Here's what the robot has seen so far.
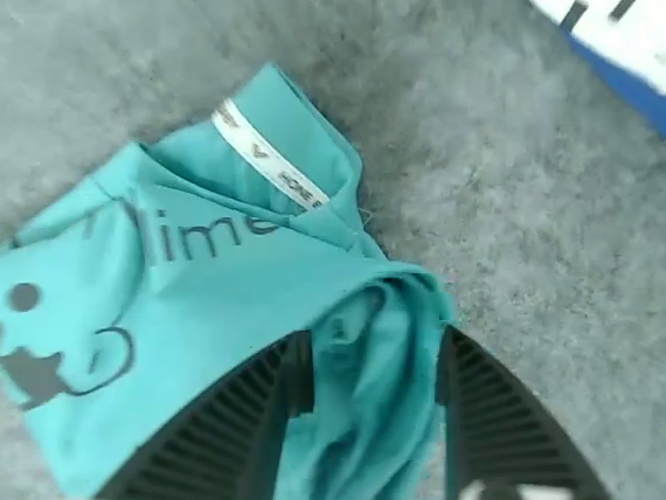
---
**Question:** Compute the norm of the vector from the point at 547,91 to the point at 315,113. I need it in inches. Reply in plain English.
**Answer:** It's about 3.5 in.

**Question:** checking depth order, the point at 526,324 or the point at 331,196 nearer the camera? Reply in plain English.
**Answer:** It looks like the point at 331,196 is nearer.

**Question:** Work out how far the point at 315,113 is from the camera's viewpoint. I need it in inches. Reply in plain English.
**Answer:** It's about 7.1 in away.

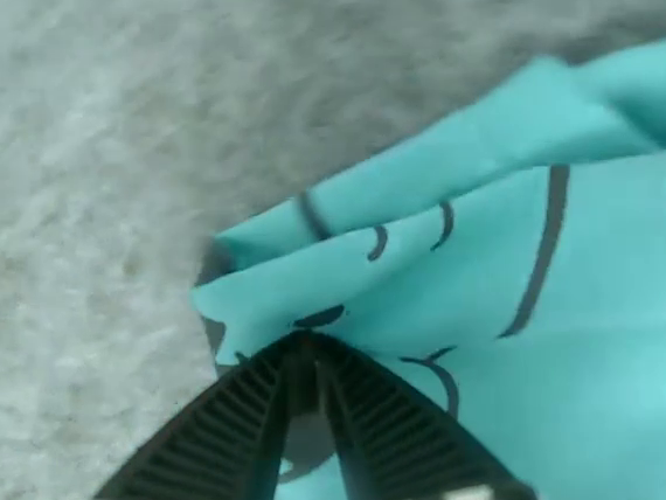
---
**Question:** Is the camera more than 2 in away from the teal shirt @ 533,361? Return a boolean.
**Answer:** true

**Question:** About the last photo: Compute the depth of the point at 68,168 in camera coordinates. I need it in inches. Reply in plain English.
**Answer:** I'd say 5.6 in.

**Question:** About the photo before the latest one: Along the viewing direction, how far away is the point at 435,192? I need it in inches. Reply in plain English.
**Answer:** The camera is 8.0 in from the point at 435,192.

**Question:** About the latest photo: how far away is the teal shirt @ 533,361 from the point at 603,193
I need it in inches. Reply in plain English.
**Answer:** Roughly 1.6 in.

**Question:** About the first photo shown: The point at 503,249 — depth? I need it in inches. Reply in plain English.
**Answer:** I'd say 8.0 in.

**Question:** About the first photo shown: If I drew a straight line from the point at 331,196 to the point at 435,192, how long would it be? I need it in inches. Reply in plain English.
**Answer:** Roughly 1.9 in in a straight line.

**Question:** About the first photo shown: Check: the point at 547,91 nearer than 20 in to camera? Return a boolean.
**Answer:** true

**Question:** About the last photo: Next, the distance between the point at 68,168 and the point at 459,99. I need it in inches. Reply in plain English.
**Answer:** Just about 4.0 in.

